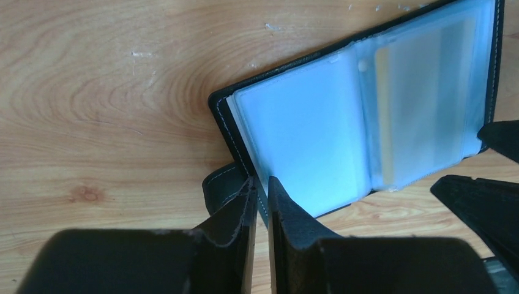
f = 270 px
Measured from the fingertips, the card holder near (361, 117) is 0.064 m away.
